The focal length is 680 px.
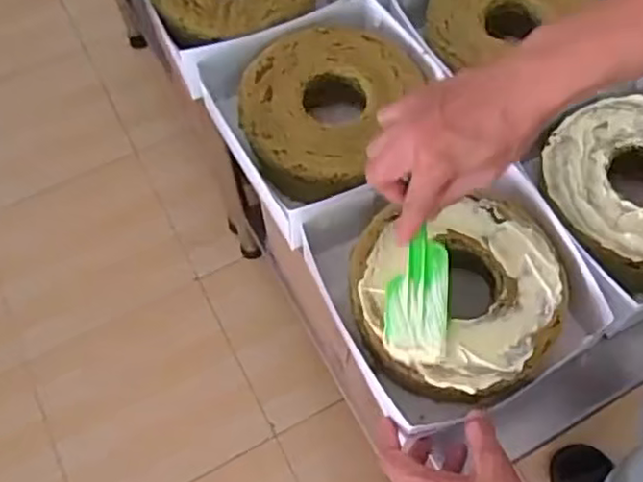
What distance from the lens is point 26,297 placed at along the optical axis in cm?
156.7

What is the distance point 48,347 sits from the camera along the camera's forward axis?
1507 mm

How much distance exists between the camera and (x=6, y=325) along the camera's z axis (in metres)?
1.535

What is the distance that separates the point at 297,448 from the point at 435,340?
944 millimetres

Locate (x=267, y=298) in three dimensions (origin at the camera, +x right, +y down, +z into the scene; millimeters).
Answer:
(-120, 128, 1529)

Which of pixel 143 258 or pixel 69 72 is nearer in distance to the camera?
pixel 143 258

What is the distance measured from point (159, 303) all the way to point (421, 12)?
1.012 meters

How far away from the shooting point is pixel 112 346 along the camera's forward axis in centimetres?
151.1

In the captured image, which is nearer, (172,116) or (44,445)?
(44,445)

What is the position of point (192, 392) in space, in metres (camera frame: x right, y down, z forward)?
(-0.275, 0.324, 1.470)

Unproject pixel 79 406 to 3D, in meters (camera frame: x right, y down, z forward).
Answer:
(-0.504, 0.345, 1.443)

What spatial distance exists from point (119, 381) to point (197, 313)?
0.708 feet

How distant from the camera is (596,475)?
1.307m

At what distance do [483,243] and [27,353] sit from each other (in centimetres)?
122.6

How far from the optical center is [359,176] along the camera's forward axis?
2.070 ft

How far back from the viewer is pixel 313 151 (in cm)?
64.0

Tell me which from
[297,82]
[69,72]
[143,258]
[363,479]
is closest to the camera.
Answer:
[297,82]

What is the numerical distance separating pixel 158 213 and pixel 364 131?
1061 millimetres

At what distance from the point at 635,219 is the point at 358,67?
302 mm

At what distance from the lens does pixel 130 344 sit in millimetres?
1514

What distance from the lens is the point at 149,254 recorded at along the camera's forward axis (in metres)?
1.591

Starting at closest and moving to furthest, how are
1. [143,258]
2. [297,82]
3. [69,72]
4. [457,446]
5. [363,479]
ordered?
[457,446] < [297,82] < [363,479] < [143,258] < [69,72]

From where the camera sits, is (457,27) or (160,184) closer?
(457,27)
